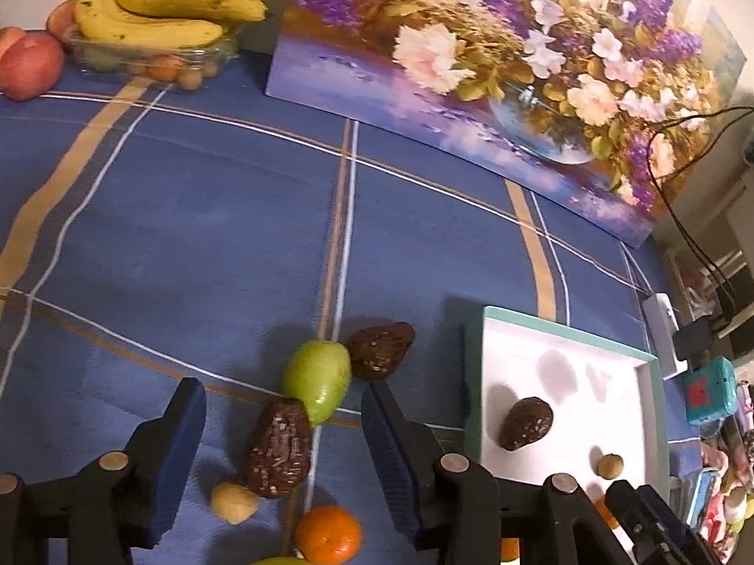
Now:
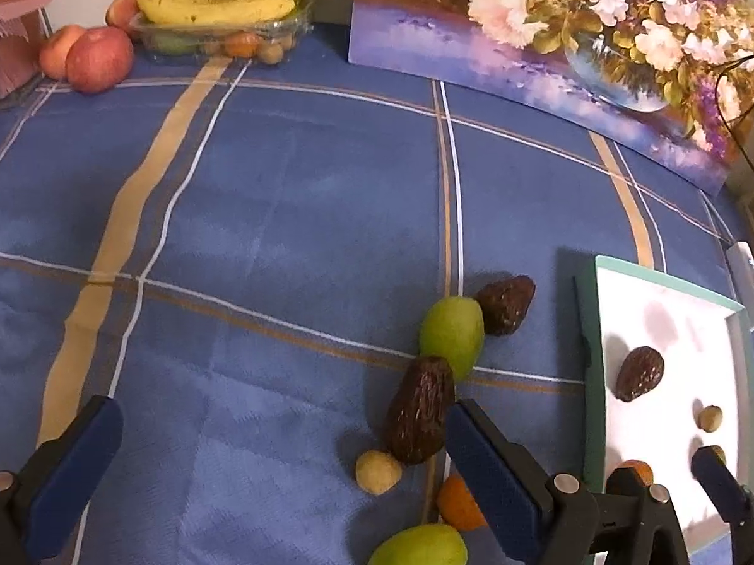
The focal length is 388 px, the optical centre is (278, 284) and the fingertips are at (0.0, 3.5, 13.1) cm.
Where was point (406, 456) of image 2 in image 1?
[260, 491]
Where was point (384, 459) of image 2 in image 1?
[239, 491]
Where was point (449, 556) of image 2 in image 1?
out of view
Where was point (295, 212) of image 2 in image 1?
[180, 242]
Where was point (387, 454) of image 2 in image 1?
[243, 487]
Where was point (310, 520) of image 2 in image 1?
[170, 541]
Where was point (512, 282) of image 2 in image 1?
[387, 329]
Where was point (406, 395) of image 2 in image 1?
[260, 432]
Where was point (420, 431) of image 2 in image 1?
[273, 468]
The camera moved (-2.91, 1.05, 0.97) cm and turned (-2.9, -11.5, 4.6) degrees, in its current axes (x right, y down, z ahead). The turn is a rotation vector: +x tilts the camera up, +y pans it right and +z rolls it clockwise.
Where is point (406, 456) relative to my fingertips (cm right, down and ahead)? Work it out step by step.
In image 1: (260, 491)
Lens distortion: too large to triangulate
Depth by eye ~ 17.6 cm
Right of the camera ~ 6.5 cm
Down from the camera ~ 8.8 cm
From the fingertips = (right, down, depth) - fingertips = (6.5, 8.8, 17.6) - (0.0, 3.5, 13.1) = (6.5, 5.3, 4.5) cm
If I closed now, would that point be between the fingertips? no
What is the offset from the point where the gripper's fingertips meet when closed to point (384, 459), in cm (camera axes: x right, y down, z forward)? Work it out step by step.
In image 1: (239, 491)
Lens distortion: too large to triangulate
Depth by eye ~ 17.5 cm
Right of the camera ~ 5.3 cm
Down from the camera ~ 8.7 cm
From the fingertips = (right, down, depth) - fingertips = (5.3, 8.7, 17.5) - (0.0, 3.5, 13.1) = (5.3, 5.2, 4.4) cm
If I closed now, would that point be between the fingertips? no
